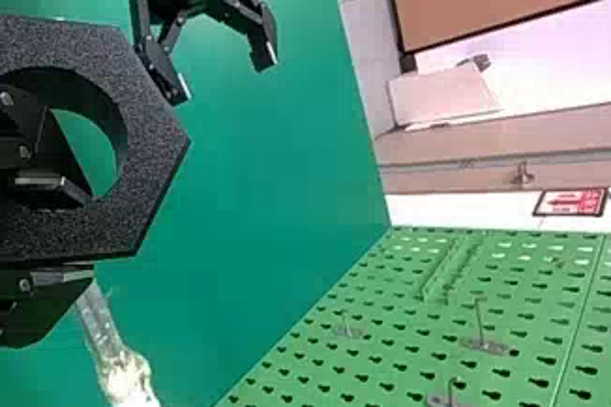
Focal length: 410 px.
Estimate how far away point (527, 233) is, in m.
0.96
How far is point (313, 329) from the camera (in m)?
0.90
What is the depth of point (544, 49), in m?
2.27
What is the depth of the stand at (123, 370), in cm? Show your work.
Real size ≈ 4.3 cm
Opposite edges: (98, 383), (147, 360)
Size in the image = √((147 − 98)² + (383 − 360)²) = 54 px
Distance from the camera = focal length × real size / size in the image = 410 × 4.3 / 54 = 32.6 cm
